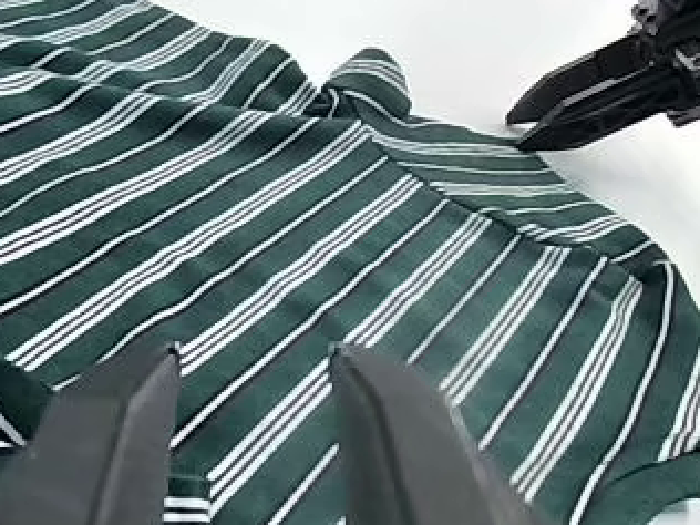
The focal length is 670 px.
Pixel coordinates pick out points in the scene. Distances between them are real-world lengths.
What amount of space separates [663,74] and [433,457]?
35.8cm

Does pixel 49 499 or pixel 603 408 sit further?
pixel 603 408

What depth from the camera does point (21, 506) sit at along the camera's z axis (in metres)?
0.056

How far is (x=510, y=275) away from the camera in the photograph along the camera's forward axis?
311mm

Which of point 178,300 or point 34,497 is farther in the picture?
point 178,300

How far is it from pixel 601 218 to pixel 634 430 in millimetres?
137

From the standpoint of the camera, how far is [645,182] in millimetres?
432

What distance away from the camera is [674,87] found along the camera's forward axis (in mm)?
376

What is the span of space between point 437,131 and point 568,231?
0.277 feet

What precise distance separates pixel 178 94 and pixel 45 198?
102 mm

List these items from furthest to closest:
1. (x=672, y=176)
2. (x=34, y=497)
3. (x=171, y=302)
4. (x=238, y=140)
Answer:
1. (x=672, y=176)
2. (x=238, y=140)
3. (x=171, y=302)
4. (x=34, y=497)

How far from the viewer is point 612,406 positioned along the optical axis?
10.81 inches

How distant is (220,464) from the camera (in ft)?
0.623

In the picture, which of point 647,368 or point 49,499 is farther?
point 647,368

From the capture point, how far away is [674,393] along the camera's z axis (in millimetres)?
289

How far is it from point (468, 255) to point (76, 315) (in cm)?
17.6

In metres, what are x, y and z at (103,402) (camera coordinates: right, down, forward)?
(-0.028, 0.016, 0.071)

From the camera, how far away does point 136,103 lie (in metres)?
0.292

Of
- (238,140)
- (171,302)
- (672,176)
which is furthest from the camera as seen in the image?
(672,176)

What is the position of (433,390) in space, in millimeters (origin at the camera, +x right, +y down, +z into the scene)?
(9, 15, 80)

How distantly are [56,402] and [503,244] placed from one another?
0.278 m

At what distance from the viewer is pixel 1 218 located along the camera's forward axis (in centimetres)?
21.8

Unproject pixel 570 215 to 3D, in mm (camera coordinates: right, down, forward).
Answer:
(109, -23, 366)
